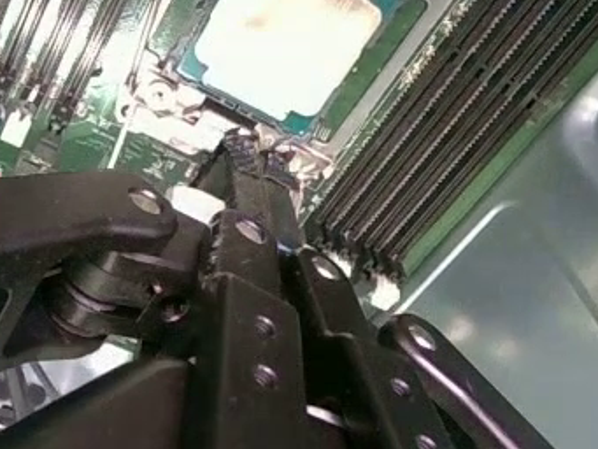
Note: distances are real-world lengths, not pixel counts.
The distance of pixel (405, 109) from pixel (420, 55) is about 17mm.
Relative to the camera, pixel (420, 55) sits at a depth of 216mm.
From the lens, pixel (232, 111) is about 216mm away.
Of pixel (221, 341) and pixel (405, 109), the one sitting further away is pixel (405, 109).
Pixel (505, 251) is at a depth of 230mm.
From where the picture was taken, pixel (565, 57) is about 217mm away.
The distance from the camera to pixel (328, 206) comes out to 239mm.
